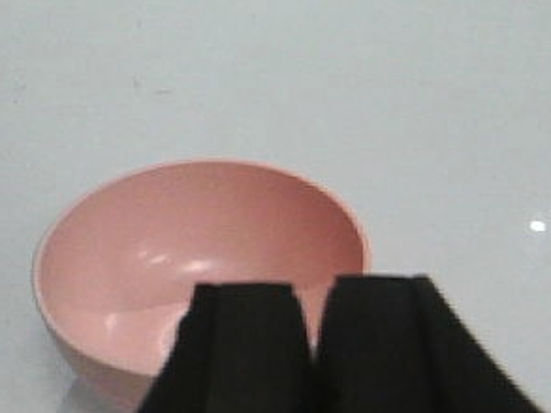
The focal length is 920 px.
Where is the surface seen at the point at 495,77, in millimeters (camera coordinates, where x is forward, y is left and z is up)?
(638, -153, 89)

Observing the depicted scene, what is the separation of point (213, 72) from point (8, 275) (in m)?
0.231

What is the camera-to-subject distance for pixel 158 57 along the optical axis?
65.1cm

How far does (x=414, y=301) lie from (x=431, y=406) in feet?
0.063

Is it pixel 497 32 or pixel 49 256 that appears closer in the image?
pixel 49 256

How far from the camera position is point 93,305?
409 millimetres

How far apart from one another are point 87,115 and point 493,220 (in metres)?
0.258

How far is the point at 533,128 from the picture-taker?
23.03 inches

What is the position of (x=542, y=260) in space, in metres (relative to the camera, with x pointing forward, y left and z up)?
(0.480, -0.137, -0.027)

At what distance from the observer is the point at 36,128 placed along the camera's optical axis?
0.569 m

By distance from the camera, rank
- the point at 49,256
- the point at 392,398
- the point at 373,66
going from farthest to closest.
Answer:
the point at 373,66 > the point at 49,256 > the point at 392,398

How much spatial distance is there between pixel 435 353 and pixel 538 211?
17.21 inches

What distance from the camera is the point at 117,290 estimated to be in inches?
16.64

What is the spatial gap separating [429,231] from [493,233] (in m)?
0.034

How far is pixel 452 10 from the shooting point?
28.78 inches

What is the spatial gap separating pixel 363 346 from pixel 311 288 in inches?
13.06

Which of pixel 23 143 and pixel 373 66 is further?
pixel 373 66

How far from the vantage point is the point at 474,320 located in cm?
44.3

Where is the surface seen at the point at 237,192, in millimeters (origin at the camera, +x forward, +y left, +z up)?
(442, 18, 7)

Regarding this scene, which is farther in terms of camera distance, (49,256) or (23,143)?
(23,143)

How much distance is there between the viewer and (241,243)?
0.443 m

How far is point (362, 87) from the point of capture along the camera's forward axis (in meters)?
0.623

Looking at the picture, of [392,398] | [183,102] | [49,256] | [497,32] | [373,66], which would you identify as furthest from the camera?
[497,32]
